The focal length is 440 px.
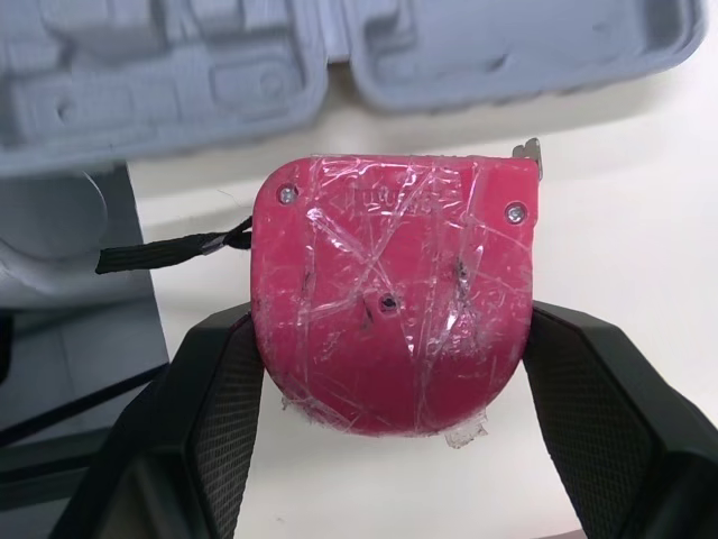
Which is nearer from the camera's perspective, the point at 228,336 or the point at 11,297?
the point at 228,336

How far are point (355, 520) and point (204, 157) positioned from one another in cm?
14.4

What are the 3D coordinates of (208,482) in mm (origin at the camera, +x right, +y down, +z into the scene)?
(-22, 29, 62)

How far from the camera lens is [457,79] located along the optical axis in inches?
5.49

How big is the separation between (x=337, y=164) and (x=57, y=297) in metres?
0.207

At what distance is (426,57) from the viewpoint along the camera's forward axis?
15.3 cm

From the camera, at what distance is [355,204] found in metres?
0.087

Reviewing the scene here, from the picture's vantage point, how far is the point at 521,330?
0.088 meters

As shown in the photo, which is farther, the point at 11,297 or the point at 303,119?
the point at 11,297

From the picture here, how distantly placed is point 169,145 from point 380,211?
0.083 m

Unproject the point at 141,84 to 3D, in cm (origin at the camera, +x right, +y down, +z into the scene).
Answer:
(-7.6, -6.6, 14.9)

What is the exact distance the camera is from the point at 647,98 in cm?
16.2

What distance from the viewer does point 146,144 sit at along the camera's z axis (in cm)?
13.3

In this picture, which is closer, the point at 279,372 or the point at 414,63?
the point at 279,372

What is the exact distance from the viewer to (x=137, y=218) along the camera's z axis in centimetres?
16.0

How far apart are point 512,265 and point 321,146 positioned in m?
0.094

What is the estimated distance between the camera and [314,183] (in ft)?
0.287

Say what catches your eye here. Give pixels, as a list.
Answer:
- black strap (169, 250)
